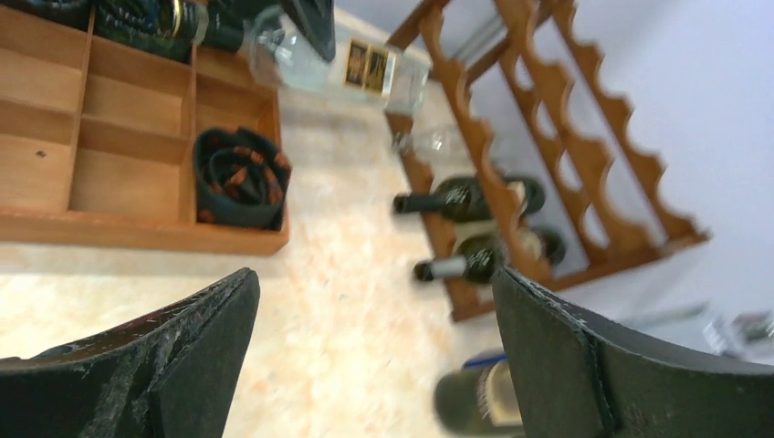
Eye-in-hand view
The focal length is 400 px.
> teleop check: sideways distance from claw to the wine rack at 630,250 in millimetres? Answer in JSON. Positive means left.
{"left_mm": -239}
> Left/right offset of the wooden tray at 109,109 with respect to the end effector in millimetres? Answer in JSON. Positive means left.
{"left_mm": 256}
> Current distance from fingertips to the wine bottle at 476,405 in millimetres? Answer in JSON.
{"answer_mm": 328}
